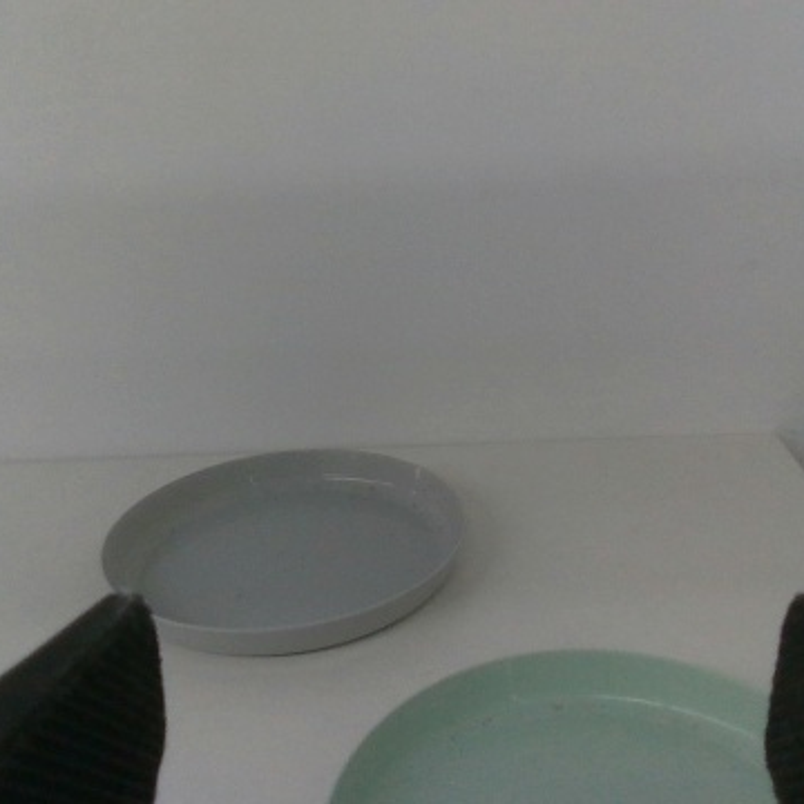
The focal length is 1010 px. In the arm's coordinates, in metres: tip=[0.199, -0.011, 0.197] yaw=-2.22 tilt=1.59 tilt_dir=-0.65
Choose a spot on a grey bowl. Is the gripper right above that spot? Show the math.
Grey bowl: pixel (284, 548)
Where the gripper would land: below the image
Gap right in the image ≈ -0.087 m
Gap up in the image ≈ 0.385 m
Image right, in the arm's axes = (cos(yaw), sin(yaw)) = (cos(-2.22), sin(-2.22)) = (-0.605, -0.797)
Image up, in the arm's axes = (-sin(yaw), cos(yaw)) = (0.797, -0.605)
Move = gap right * image right + gap up * image up = -0.087 * (-0.605, -0.797) + 0.385 * (0.797, -0.605) = (0.359, -0.164) m
Goal = tip + move = (0.199, -0.011) + (0.359, -0.164) = (0.558, -0.175) m
Length of the move = sqrt(0.359^2 + (-0.164)^2) = 0.395 m
Lined up (within 0.02 m)? 0.395 >= 0.02, so no
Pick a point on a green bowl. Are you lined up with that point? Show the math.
Green bowl: pixel (568, 726)
Where the gripper would land: below the image
Gap right in the image ≈ 0.043 m
Gap up in the image ≈ 0.232 m
Image right, in the arm's axes = (cos(yaw), sin(yaw)) = (cos(-2.22), sin(-2.22)) = (-0.605, -0.797)
Image up, in the arm's axes = (-sin(yaw), cos(yaw)) = (0.797, -0.605)
Move = gap right * image right + gap up * image up = 0.043 * (-0.605, -0.797) + 0.232 * (0.797, -0.605) = (0.159, -0.175) m
Goal = tip + move = (0.199, -0.011) + (0.159, -0.175) = (0.358, -0.186) m
Length of the move = sqrt(0.159^2 + (-0.175)^2) = 0.236 m
Lined up (within 0.02 m)? 0.236 >= 0.02, so no
